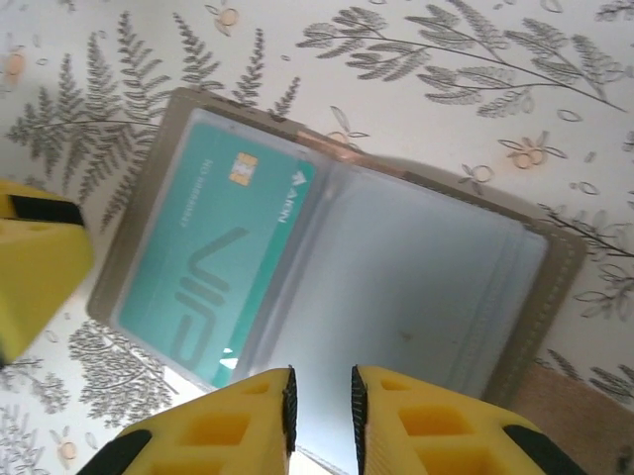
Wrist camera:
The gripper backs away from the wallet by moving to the right.
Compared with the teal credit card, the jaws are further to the right in the image.
